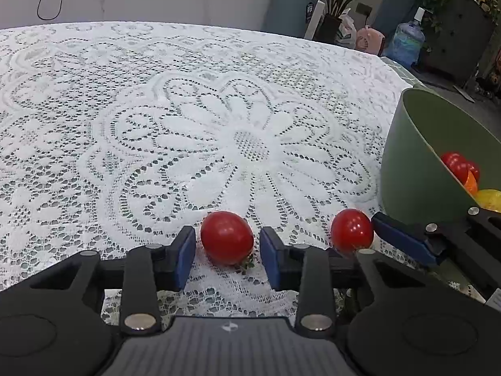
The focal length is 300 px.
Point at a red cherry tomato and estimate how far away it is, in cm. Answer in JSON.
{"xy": [226, 234], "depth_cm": 14.4}
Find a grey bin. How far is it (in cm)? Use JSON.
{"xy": [293, 0], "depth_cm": 136.9}
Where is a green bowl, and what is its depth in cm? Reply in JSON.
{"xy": [419, 189], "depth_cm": 16.5}
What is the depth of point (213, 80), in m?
0.310
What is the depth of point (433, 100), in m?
0.248
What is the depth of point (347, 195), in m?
0.230
